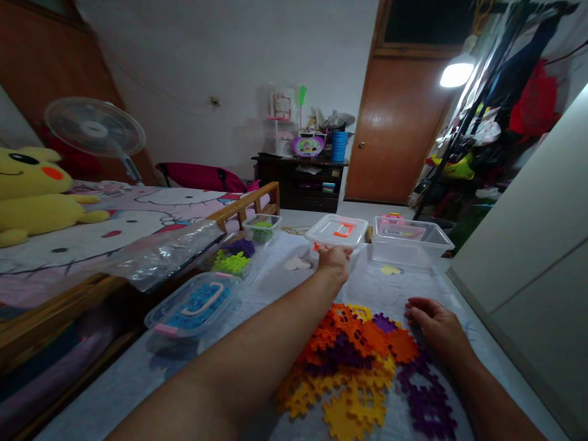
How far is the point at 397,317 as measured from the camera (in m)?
0.365

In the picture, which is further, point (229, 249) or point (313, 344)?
point (229, 249)

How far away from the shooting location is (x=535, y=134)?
3.354 ft

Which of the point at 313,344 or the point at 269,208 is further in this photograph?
the point at 269,208

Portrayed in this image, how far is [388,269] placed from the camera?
50.2cm

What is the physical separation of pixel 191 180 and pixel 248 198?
0.780 metres

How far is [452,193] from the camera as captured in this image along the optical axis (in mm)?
1721

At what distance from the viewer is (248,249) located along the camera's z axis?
1.819 feet

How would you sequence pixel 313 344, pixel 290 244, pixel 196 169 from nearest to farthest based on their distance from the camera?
pixel 313 344 < pixel 290 244 < pixel 196 169

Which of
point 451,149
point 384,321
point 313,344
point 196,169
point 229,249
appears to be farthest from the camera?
point 196,169

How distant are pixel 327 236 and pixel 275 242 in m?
0.217

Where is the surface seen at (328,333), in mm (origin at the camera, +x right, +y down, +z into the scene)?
(53, 228, 288)

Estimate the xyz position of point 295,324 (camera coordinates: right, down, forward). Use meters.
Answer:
(0.004, 0.167, 0.236)

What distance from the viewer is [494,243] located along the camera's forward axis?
769 mm

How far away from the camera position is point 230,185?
1400 mm

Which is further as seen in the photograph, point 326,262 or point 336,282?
point 326,262

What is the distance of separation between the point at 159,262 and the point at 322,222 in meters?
0.406

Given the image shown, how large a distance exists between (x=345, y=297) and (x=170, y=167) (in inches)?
60.57

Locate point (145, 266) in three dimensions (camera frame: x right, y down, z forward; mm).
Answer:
(-294, 122, 439)

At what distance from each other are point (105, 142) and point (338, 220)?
171.1cm

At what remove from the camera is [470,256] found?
91.6cm

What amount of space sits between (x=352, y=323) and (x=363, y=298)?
0.381ft

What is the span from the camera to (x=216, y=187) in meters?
1.388
